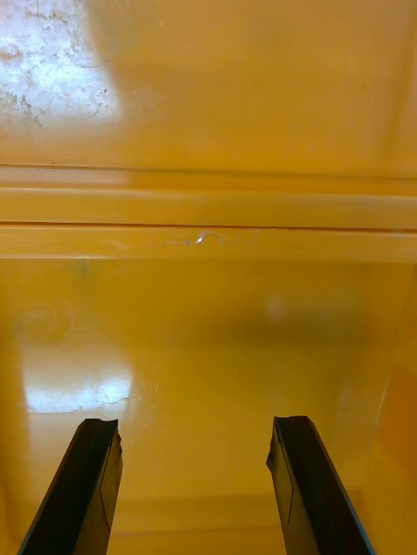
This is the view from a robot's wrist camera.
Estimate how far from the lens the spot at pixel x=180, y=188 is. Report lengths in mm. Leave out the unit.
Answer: 147
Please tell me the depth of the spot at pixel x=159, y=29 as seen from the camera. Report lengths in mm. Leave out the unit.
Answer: 177
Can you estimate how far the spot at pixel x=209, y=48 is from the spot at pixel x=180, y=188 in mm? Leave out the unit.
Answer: 92
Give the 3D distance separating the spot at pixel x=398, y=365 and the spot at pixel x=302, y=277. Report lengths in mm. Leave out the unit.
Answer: 107
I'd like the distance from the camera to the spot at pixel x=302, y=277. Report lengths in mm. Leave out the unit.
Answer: 228
